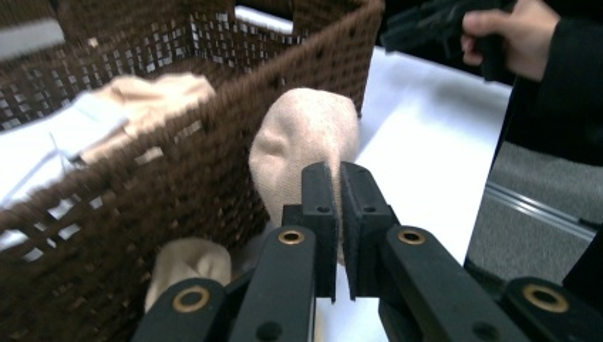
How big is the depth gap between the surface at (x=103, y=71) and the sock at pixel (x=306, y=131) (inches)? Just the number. 8.3
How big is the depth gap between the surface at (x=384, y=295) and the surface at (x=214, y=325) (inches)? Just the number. 1.0
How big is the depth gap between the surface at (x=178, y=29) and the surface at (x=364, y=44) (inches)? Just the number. 4.7
